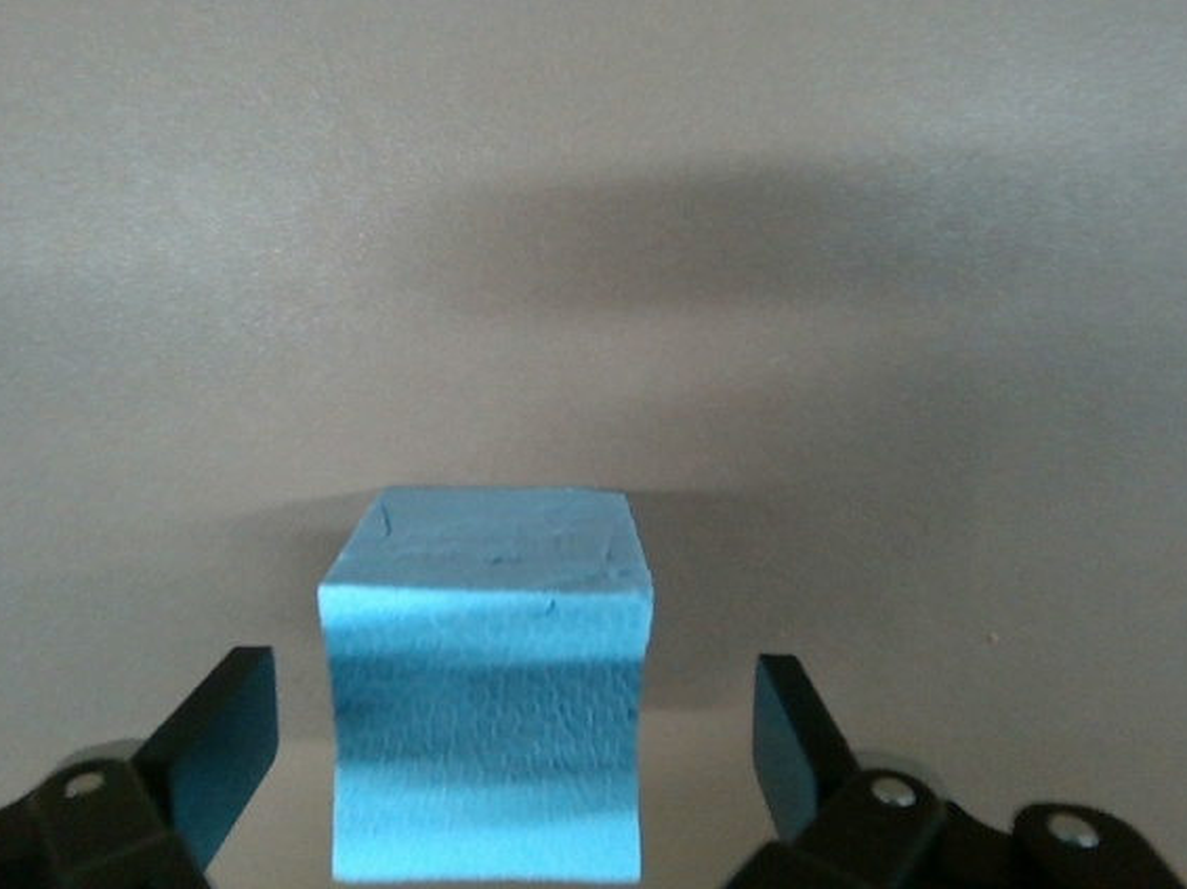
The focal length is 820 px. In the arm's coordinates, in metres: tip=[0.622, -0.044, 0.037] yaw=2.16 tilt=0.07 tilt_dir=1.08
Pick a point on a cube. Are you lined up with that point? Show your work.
Cube: at (488, 711)
Going straight down, the gripper lands at: (516, 701)
Offset right in the image ≈ -0.003 m
Offset up in the image ≈ 0.013 m
Image right, in the arm's axes = (cos(yaw), sin(yaw)) = (cos(2.16), sin(2.16)) = (-0.556, 0.831)
Image up, in the arm's axes = (-sin(yaw), cos(yaw)) = (-0.831, -0.556)
Move = offset right * image right + offset up * image up = -0.003 * (-0.556, 0.831) + 0.013 * (-0.831, -0.556) = (-0.009, -0.010) m
Goal = tip + move = (0.622, -0.044) + (-0.009, -0.010) = (0.613, -0.054) m
Distance to move = sqrt((-0.009)^2 + (-0.010)^2) = 0.013 m
Lined up (within 0.02 m)? 0.013 < 0.02, so yes
